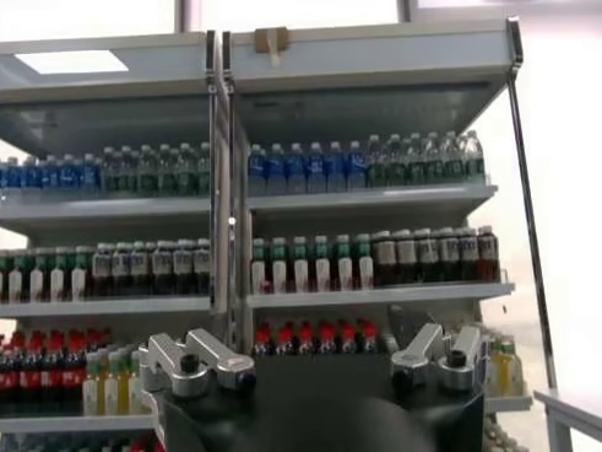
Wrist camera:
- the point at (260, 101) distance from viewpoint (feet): 4.9
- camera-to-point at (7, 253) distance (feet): 4.7
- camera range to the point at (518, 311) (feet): 5.6
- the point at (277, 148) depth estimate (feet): 4.9
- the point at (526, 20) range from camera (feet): 6.8
